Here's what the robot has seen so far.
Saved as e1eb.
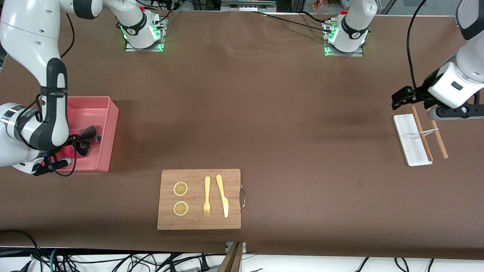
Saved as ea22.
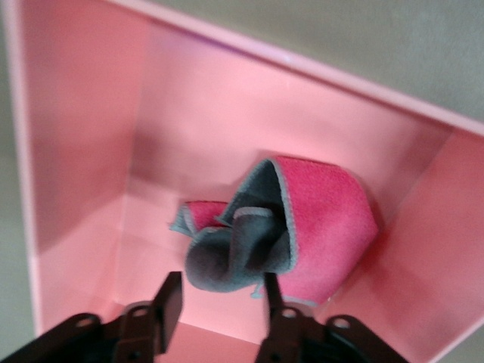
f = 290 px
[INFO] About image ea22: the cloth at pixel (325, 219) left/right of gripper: right
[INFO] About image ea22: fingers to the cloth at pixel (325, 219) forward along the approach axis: 0.05 metres
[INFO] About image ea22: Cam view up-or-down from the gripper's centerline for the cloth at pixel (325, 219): up
